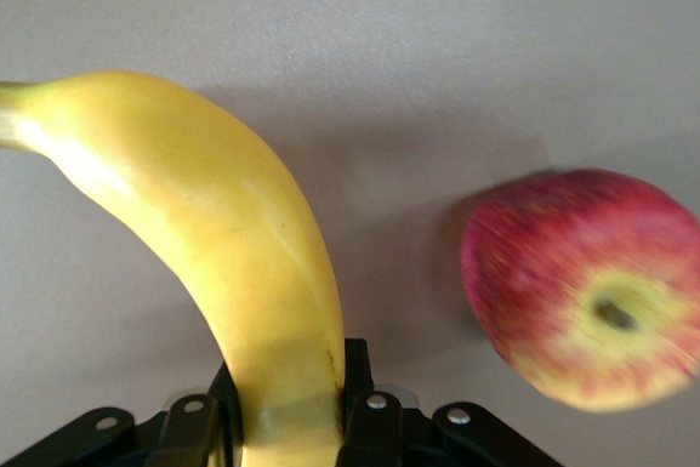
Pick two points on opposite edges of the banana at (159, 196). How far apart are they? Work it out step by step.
Real size ~ 10.7 cm
Edges: (60, 79), (338, 408)
Size in the image = sqrt((338 - 60)**2 + (408 - 79)**2) = 431 px
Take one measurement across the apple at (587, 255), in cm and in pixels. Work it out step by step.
Real size ~ 7.0 cm
Edges: (587, 169), (587, 410)
Size in the image = 410 - 169 = 241 px
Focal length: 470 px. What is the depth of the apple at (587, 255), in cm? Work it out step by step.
Depth = focal length * real size / size in the image = 470 * 7.0 / 241 = 13.7 cm
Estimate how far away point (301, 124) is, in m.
0.178
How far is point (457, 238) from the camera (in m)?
0.185
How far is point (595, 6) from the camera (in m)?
0.166
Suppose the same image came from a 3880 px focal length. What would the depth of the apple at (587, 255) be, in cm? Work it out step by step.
Depth = focal length * real size / size in the image = 3880 * 7.0 / 241 = 112.7 cm
